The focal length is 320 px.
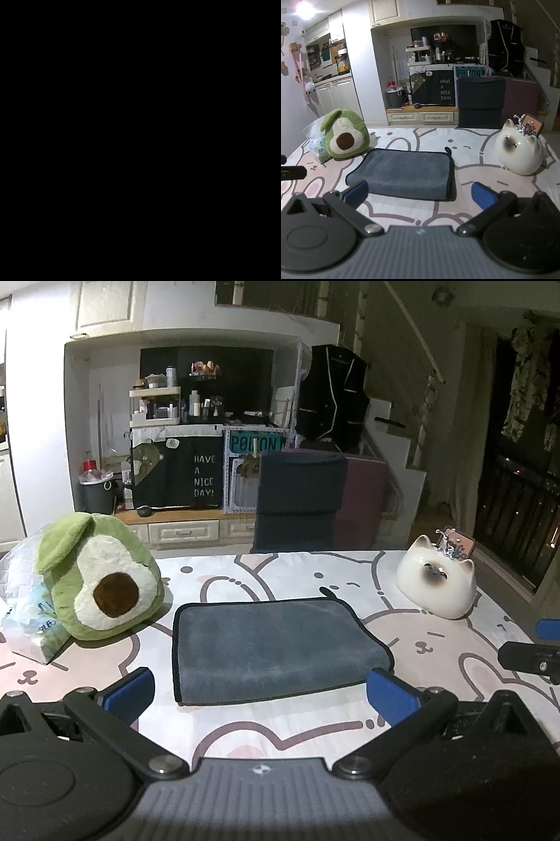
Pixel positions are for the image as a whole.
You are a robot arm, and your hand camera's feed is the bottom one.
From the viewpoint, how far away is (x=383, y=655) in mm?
420

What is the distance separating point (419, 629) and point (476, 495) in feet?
8.947

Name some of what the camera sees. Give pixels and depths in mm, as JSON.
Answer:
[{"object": "towel", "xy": [273, 649], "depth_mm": 437}, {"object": "avocado plush", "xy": [106, 578], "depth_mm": 402}, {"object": "plastic bag", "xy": [25, 613], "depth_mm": 336}, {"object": "cat figurine", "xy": [436, 578], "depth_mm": 554}]

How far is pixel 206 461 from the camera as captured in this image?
2.009 meters

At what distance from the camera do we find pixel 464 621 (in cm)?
56.7

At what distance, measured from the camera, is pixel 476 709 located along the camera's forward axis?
8.4 centimetres

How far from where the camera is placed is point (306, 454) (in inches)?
49.48

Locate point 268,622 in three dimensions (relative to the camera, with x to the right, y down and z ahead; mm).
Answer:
(-17, 95, 487)

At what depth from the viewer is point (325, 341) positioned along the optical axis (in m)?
1.678

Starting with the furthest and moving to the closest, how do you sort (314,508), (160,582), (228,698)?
(314,508), (160,582), (228,698)

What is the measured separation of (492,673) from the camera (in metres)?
0.443

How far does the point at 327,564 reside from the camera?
686 millimetres

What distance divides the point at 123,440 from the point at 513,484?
327.3 centimetres

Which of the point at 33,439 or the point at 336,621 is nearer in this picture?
the point at 336,621

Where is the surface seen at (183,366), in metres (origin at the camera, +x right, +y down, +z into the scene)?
(-0.607, -1.317, 1.802)

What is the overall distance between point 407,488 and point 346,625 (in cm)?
222.9

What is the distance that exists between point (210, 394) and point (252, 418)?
1.232 ft

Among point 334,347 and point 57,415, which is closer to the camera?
point 57,415
